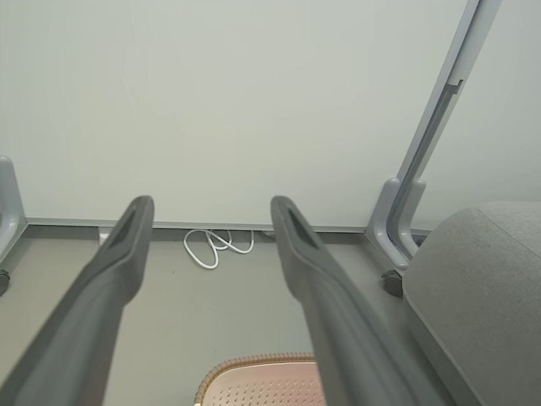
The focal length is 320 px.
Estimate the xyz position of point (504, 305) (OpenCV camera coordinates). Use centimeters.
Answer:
(33.0, 14.5, 49.6)

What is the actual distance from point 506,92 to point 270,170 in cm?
60.1

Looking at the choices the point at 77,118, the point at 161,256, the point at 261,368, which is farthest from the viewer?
the point at 161,256

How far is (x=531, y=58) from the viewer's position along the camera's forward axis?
0.77m

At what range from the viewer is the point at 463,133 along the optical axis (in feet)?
2.81

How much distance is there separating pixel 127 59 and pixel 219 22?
195 mm

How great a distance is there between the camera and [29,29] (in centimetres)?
49.4

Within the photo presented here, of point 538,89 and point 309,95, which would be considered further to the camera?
point 538,89

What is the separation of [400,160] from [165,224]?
24.83 inches

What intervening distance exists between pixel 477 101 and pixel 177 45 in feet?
2.36

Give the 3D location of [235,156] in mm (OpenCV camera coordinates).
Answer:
(-83, -110, 740)

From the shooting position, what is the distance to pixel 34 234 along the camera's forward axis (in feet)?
2.48

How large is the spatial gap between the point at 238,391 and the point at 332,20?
2.232 ft

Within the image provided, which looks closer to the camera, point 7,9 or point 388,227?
point 7,9

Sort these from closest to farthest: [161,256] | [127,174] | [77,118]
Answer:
[77,118] < [127,174] < [161,256]

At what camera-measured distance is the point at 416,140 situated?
2.755 feet

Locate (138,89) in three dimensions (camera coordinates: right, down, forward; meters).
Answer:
(-0.270, -0.234, 0.603)

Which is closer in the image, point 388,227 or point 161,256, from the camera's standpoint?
point 161,256

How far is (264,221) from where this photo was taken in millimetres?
865

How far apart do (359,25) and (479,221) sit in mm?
431

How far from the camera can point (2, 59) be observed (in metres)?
0.51

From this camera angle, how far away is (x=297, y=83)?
2.230ft

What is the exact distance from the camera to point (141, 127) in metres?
0.65
